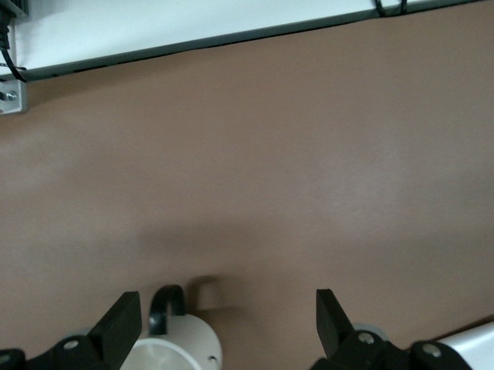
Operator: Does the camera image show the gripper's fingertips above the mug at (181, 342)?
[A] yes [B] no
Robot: A
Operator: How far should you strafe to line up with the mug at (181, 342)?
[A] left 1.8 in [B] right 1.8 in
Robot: A
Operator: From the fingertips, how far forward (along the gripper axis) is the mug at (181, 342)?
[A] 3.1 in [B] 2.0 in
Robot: A
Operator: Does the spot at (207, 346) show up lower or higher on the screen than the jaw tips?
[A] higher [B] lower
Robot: B
